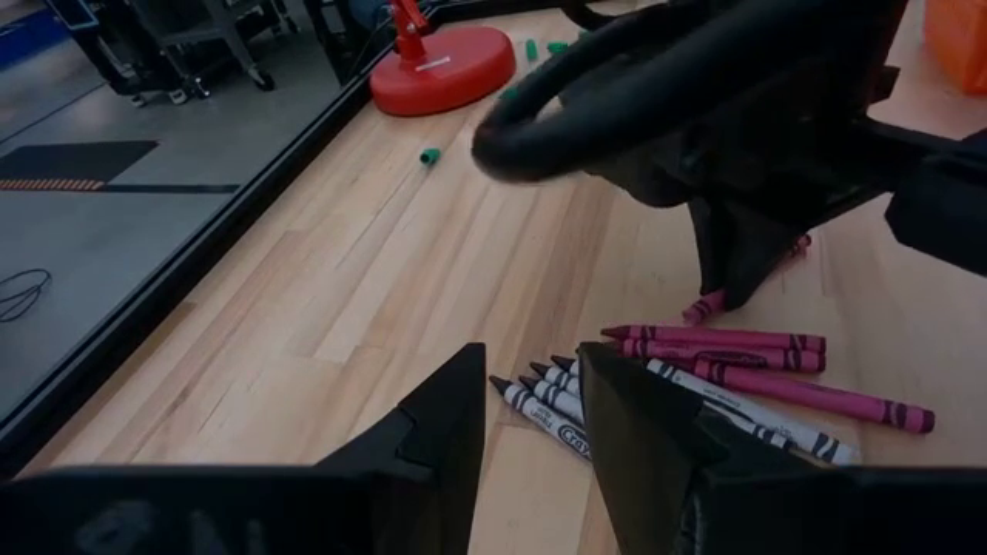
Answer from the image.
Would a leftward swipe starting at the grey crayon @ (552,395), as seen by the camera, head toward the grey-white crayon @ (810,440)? No.
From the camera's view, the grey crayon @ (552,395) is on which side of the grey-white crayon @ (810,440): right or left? Left.
